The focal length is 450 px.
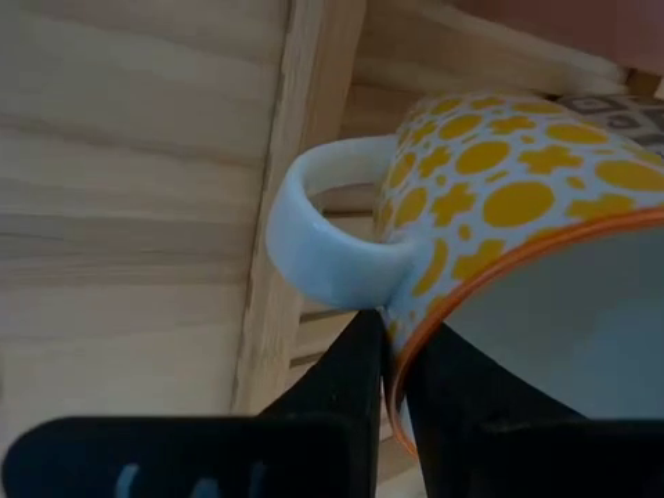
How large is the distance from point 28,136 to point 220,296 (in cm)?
8.7

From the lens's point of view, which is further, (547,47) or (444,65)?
(547,47)

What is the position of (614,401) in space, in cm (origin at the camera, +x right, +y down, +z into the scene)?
(7.5, 4.0, 11.3)

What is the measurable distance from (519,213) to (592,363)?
0.220 feet

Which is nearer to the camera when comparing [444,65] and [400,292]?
[400,292]

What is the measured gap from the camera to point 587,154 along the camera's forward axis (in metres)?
0.08

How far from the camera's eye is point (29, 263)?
0.459ft

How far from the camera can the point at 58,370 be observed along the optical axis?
0.16m

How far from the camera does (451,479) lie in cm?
6.8

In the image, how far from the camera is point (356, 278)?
9.1 cm

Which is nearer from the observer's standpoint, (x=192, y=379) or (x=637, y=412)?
(x=637, y=412)

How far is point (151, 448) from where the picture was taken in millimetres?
35

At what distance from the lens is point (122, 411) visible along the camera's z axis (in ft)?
0.62

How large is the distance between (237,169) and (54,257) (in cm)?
6.4

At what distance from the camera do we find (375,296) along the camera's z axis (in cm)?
9.2

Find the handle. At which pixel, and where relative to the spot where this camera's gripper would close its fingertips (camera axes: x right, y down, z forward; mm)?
(325, 235), offset (-17, -23, -19)

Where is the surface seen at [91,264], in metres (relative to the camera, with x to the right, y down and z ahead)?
(-0.079, 0.005, 0.150)

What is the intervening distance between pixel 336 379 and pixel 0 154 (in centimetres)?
11.3
